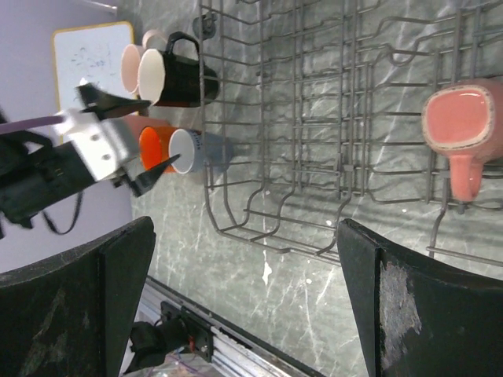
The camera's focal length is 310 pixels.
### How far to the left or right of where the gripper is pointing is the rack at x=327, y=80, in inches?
Looks like 3.5in right.

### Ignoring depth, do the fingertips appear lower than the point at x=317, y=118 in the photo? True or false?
True.

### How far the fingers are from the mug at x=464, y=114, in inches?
About 6.5in straight-line.

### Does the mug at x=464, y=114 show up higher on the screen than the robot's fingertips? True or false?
True.

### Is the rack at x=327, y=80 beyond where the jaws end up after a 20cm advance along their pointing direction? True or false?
True

